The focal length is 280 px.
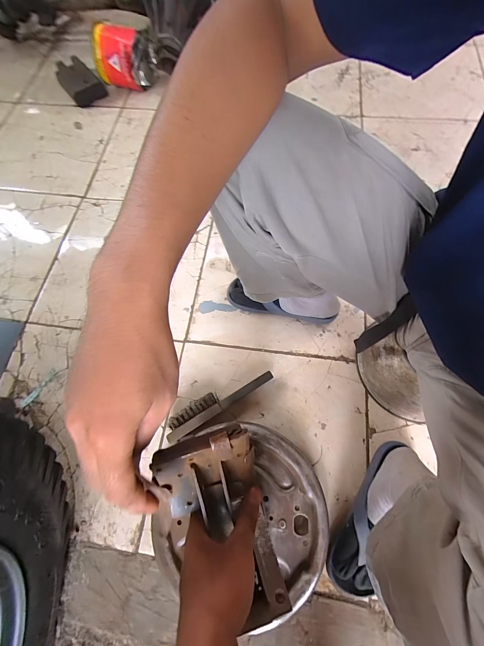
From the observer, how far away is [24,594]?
39.2 cm

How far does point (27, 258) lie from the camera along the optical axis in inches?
29.26

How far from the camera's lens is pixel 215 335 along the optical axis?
0.657 meters

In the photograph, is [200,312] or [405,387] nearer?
[405,387]

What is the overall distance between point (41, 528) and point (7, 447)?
0.152m

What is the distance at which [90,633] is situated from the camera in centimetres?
48.1

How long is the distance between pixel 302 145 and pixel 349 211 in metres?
0.084

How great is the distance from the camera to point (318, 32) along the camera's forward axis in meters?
0.194

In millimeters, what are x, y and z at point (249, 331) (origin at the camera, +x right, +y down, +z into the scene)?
(19, 21, 657)

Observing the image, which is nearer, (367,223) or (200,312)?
(367,223)

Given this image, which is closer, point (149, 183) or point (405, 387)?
point (149, 183)

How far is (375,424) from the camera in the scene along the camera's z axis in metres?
0.569

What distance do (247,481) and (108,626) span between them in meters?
0.476

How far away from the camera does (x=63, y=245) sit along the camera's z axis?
0.757 meters

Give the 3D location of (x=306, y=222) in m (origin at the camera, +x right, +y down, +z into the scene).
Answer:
(0.067, -0.104, 0.292)

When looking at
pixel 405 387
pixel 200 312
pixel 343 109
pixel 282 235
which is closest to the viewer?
pixel 282 235

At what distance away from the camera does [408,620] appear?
0.847 feet

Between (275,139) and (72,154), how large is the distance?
0.929m

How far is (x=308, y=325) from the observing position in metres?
0.652

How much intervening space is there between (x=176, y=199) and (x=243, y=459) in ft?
0.758

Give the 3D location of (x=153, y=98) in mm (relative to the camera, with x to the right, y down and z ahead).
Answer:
(-303, -764, 961)

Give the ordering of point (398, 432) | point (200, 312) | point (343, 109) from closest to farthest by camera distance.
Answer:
point (398, 432) → point (200, 312) → point (343, 109)

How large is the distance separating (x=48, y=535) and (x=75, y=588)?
183mm
